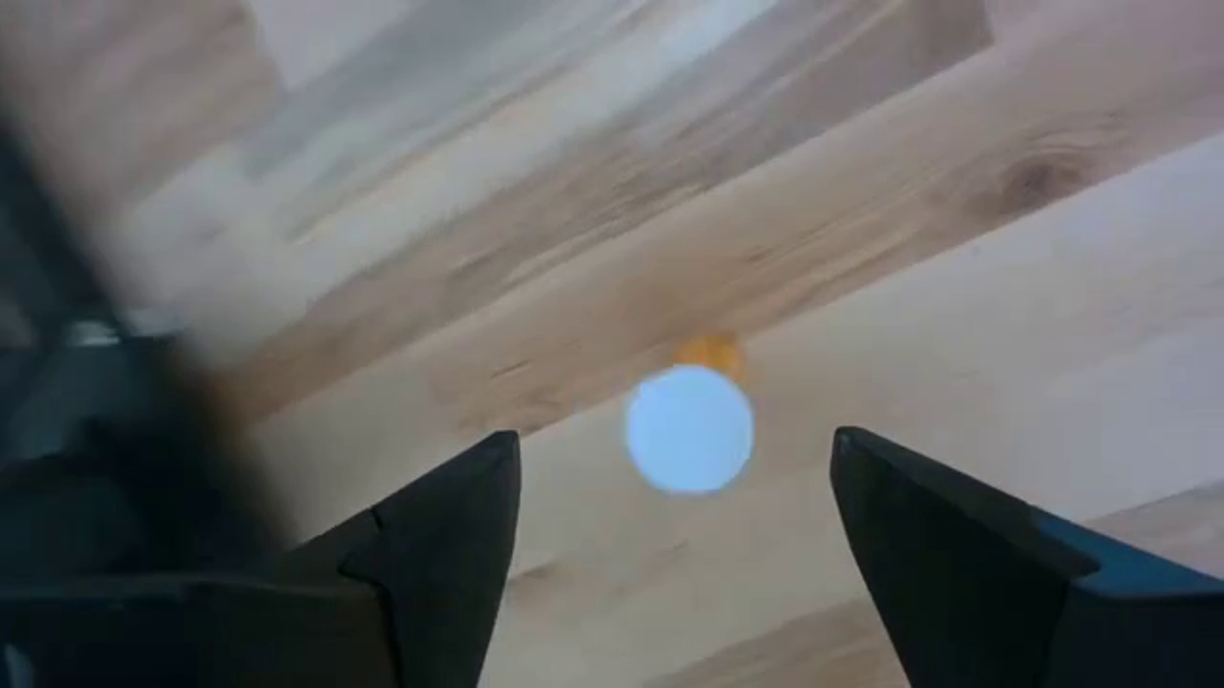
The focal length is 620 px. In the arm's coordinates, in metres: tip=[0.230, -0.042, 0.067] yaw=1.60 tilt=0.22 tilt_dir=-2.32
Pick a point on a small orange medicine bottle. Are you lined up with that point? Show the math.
Small orange medicine bottle: pixel (689, 430)
Going straight down, the gripper lands at: (682, 425)
Gap right in the picture: about 0.002 m
Gap up in the picture: about -0.001 m
Picture right, in the arm's axes = (cos(yaw), sin(yaw)) = (cos(1.60), sin(1.60)) = (-0.029, 1.000)
Picture up, in the arm's axes = (-sin(yaw), cos(yaw)) = (-1.000, -0.029)
Move = gap right * picture right + gap up * picture up = 0.002 * (-0.029, 1.000) + (-0.001) * (-1.000, -0.029) = (0.001, 0.002) m
New position = tip + move = (0.230, -0.042) + (0.001, 0.002) = (0.231, -0.040) m
Distance to move = sqrt(0.001^2 + 0.002^2) = 0.002 m
Lined up (within 0.02 m)? 0.002 < 0.02, so yes
